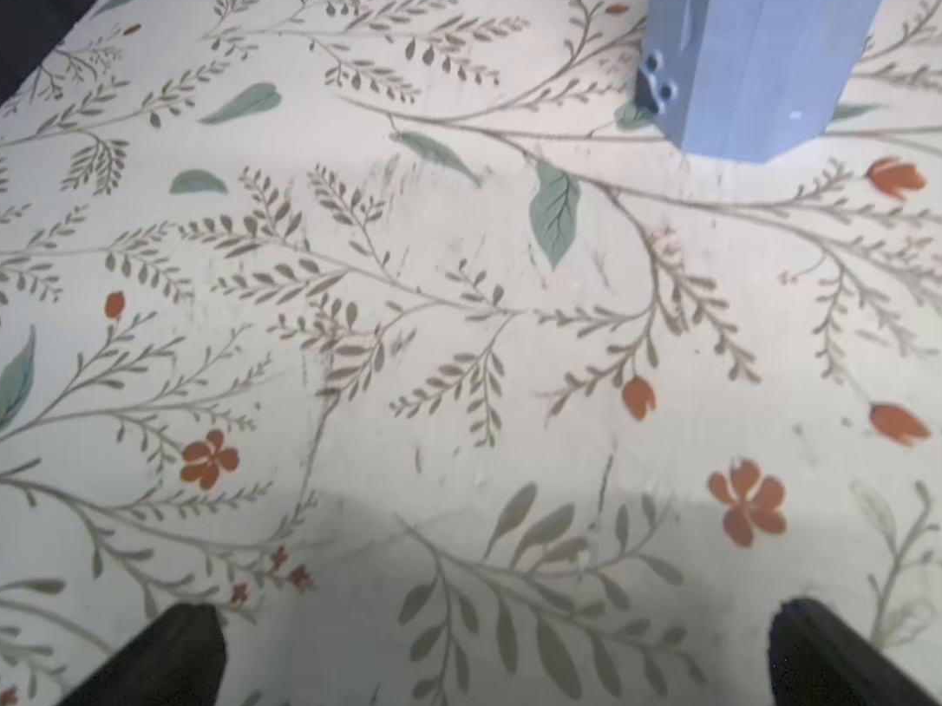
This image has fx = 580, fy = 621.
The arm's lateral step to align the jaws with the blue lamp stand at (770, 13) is 71 millimetres right.
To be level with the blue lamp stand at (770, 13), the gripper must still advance 96 millimetres.
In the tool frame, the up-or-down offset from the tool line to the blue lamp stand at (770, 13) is 82 millimetres up.
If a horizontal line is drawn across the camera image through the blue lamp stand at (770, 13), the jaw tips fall below it.
